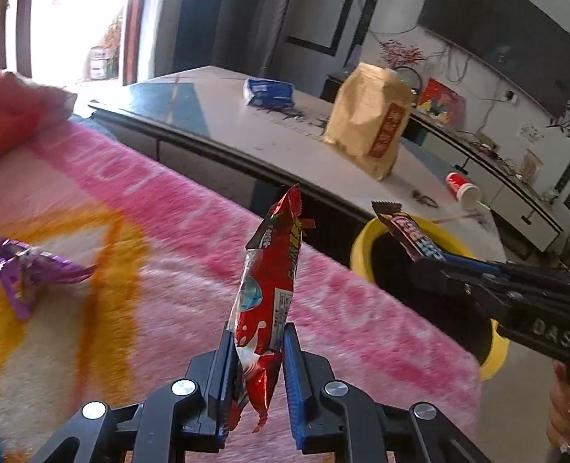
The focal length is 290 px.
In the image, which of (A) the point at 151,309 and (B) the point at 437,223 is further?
(B) the point at 437,223

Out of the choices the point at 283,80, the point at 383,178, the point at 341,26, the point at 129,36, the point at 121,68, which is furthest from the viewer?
the point at 283,80

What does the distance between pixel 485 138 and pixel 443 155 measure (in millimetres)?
544

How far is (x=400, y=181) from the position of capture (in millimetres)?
732

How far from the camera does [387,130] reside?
0.618 meters

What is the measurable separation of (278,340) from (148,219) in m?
0.159

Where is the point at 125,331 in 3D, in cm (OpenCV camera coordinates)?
(-9.2, 5.7, 14.6)

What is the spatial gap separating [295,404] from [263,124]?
76.4cm

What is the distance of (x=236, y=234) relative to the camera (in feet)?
0.753

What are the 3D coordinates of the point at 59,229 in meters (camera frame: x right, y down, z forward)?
(-0.174, -0.006, 0.180)

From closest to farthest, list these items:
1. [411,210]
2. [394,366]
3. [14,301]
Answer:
1. [14,301]
2. [394,366]
3. [411,210]

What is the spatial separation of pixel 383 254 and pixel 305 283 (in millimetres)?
247

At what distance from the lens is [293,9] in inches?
70.38

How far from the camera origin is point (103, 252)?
0.180 meters

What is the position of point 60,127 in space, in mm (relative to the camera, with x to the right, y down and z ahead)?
(-289, -148, 287)

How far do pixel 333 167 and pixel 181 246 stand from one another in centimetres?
52.9

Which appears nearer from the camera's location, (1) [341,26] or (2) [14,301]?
(2) [14,301]

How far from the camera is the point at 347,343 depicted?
185 mm

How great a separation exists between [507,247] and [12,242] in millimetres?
2443

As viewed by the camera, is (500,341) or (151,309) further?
(500,341)

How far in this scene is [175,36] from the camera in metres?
1.320

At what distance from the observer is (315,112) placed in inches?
37.91

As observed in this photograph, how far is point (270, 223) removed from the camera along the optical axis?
0.132m
